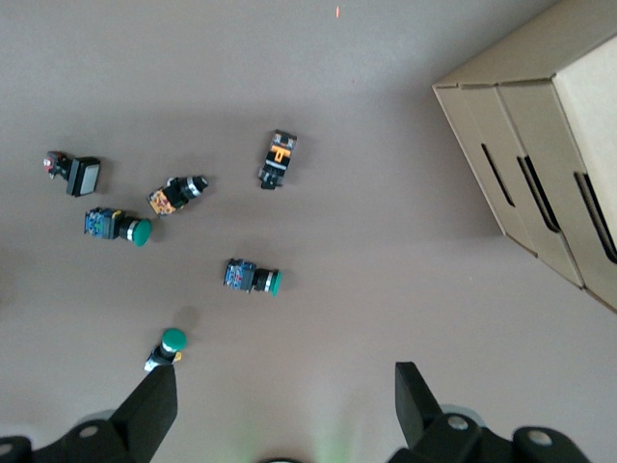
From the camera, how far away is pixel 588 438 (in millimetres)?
692

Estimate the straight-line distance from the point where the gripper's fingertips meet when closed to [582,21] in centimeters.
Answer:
36.0

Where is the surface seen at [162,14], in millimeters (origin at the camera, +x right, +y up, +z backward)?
(-177, 260, -440)

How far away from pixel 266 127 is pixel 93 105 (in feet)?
0.732

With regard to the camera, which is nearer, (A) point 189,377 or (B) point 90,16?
(B) point 90,16

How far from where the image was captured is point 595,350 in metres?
0.623

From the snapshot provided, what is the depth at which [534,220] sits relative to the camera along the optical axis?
403mm

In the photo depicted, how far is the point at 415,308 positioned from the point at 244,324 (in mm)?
271

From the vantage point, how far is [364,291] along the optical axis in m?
0.576

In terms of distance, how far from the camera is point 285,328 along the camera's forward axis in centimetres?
59.7

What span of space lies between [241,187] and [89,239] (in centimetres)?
23.8

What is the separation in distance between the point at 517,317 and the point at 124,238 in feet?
2.030

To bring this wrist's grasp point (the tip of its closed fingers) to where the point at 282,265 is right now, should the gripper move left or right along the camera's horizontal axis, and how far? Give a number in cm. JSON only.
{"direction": "left", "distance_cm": 3.1}

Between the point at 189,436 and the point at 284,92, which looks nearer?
the point at 284,92

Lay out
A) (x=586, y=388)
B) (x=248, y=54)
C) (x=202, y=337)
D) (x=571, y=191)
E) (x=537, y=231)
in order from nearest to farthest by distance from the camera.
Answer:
(x=571, y=191)
(x=537, y=231)
(x=248, y=54)
(x=202, y=337)
(x=586, y=388)

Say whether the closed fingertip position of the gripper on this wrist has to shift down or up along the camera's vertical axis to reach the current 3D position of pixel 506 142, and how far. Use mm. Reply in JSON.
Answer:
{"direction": "up", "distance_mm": 147}

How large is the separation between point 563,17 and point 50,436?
0.969 meters

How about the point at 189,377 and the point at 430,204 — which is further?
the point at 189,377

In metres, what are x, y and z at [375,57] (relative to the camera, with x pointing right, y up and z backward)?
(0.080, 0.218, -0.460)

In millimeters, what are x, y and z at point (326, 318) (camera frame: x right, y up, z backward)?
(25, -136, -592)

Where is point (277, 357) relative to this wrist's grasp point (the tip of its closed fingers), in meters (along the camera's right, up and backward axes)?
(-0.045, -0.146, -0.453)

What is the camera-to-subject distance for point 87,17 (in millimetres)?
439

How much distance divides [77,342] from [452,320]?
0.608 metres

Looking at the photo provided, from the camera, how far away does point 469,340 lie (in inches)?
24.07

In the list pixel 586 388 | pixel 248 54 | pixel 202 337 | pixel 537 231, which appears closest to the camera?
pixel 537 231

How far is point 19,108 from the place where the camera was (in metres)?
0.473

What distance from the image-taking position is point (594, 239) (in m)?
0.307
